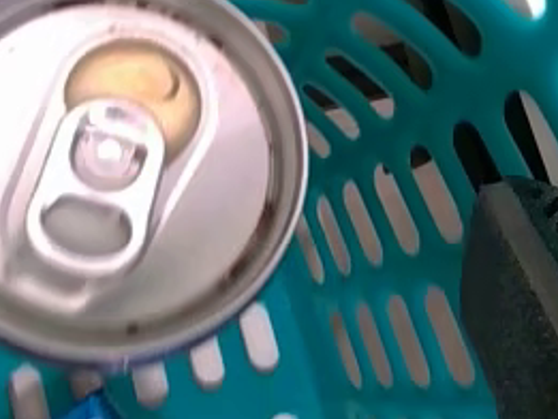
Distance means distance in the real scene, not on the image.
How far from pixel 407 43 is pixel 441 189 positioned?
0.032 m

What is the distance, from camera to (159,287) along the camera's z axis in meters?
0.114

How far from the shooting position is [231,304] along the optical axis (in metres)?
0.115

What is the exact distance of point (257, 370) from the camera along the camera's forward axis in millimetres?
263

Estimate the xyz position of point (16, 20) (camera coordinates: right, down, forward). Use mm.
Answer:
(-37, -27, 113)

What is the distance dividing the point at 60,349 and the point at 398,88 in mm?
97

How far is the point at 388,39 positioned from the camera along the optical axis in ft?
0.563

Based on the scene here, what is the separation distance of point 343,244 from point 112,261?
0.125 meters

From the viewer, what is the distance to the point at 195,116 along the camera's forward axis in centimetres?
11.6

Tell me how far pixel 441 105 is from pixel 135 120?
0.077 meters

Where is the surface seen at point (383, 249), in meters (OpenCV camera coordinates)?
(0.025, 0.009, 0.208)

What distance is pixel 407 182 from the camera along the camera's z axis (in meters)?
0.190

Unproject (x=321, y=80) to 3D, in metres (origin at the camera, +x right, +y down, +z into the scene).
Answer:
(0.010, -0.031, 0.197)

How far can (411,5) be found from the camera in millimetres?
160

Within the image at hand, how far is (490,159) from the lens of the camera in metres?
0.162

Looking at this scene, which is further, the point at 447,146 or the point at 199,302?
the point at 447,146

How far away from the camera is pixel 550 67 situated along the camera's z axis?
137 millimetres

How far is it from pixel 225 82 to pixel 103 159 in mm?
21
